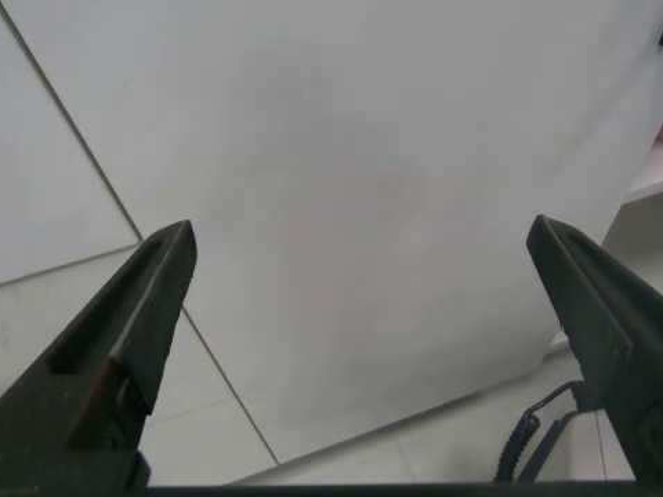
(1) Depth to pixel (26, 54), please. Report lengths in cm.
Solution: 17.5 centimetres
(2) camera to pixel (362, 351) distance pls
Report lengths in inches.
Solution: 17.2 inches
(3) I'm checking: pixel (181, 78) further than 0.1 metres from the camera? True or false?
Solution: true
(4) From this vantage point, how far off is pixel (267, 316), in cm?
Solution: 34.5 centimetres
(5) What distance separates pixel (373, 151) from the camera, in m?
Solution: 0.264 metres
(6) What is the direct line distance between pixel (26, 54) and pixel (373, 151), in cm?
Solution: 17.1 centimetres
